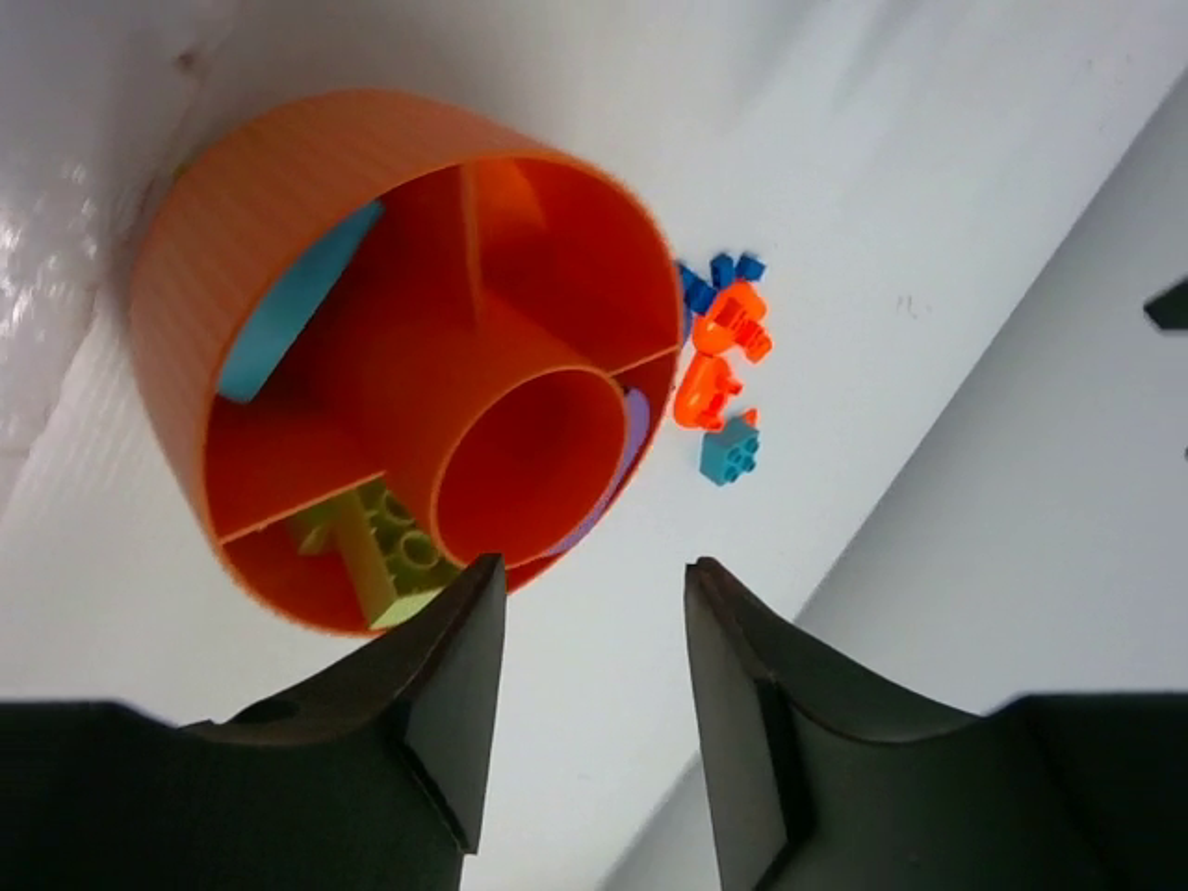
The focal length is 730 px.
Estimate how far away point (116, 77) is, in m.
0.180
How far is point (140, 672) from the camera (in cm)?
28.3
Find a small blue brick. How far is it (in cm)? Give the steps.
Pixel: (728, 453)
Endpoints: (699, 469), (757, 436)
Apparent span = sqrt((757 - 699)^2 + (469 - 436)^2) = 67 px
Physical span ≈ 4.3 cm
Depth = focal length * physical span / apparent span = 730 * 4.3 / 67 = 46.9 cm
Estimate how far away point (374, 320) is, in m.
0.191
